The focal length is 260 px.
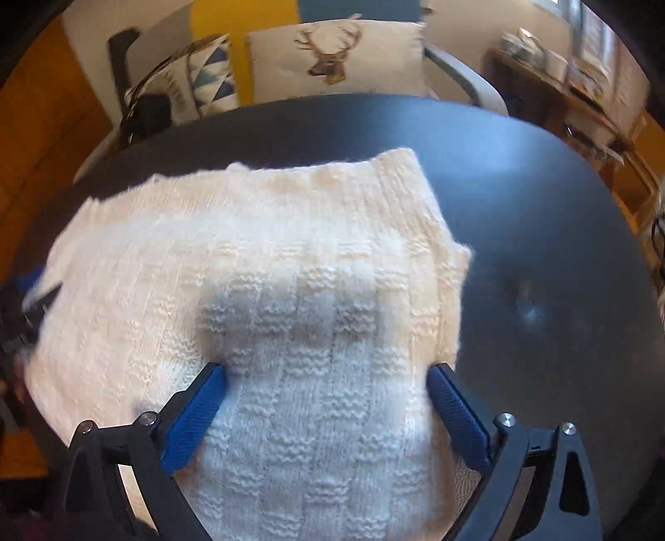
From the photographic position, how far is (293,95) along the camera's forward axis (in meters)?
0.576

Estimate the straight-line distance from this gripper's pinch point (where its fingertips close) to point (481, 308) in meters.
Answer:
0.093

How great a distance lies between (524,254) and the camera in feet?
0.479

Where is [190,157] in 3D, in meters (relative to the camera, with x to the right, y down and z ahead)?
(-0.176, -0.160, 0.257)

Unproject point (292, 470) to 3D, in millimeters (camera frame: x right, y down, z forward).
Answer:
(-15, 72, 79)

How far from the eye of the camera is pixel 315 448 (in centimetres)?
8.4

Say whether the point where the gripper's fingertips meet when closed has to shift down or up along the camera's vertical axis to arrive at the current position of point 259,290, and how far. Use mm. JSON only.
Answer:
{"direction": "up", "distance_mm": 33}

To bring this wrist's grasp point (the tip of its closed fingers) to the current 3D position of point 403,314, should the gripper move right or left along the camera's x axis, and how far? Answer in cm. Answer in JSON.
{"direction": "right", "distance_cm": 3.1}

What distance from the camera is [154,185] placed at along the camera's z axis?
0.619ft

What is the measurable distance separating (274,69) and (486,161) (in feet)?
2.177

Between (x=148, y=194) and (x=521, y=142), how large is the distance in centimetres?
41.5

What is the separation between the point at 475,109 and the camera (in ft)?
0.801

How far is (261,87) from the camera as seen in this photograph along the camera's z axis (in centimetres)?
56.8

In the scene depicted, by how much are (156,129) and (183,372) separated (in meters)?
0.822

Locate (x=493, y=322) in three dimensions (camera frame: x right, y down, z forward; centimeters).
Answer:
(9.9, 2.3, 12.9)

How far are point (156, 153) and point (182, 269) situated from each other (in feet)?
1.057

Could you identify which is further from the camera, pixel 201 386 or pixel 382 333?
pixel 382 333

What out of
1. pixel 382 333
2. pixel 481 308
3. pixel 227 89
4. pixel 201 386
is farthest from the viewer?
pixel 227 89

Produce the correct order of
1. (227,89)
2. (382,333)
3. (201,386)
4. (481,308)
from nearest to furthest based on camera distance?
(201,386) < (382,333) < (481,308) < (227,89)

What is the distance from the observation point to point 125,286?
126 millimetres

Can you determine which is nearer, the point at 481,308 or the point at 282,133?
the point at 481,308

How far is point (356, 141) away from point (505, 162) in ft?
0.511

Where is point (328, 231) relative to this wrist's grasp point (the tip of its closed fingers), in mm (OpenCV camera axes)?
(-2, -65, 7)

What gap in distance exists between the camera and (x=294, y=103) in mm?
281

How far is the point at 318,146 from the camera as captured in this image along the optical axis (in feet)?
0.726

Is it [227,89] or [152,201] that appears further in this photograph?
[227,89]
